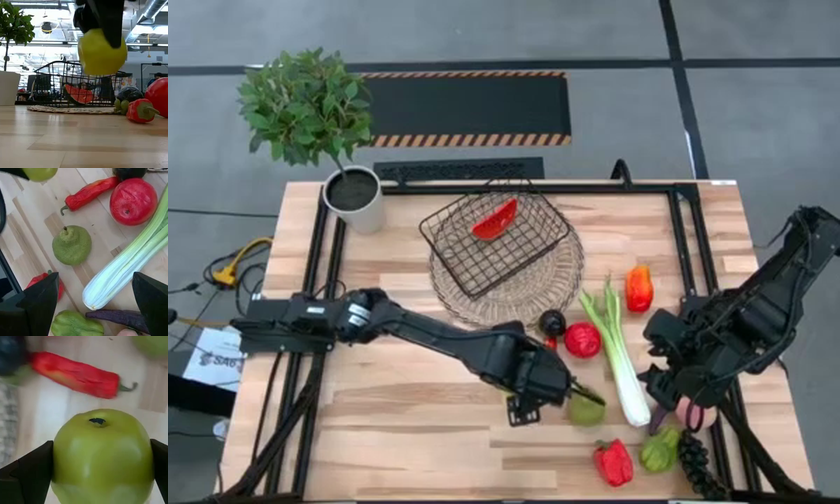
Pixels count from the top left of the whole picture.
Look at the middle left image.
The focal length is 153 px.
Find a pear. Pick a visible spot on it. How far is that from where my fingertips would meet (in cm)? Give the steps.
Where the fingertips would meet: pixel (96, 277), depth ≈ 10.9 cm
Pear: pixel (72, 244), depth ≈ 26.7 cm
Ahead = object depth − fingertip depth = 26.7 − 10.9 = 15.8 cm
Right of the fingertips ≈ -2.8 cm
Down from the fingertips ≈ -3.1 cm
Total distance = √(ahead² + right² + down²) = √(15.8² + (-2.8)² + (-3.1)²) = 16.3 cm
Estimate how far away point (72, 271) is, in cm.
34.4
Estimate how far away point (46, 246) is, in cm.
36.4
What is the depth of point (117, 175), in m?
0.287
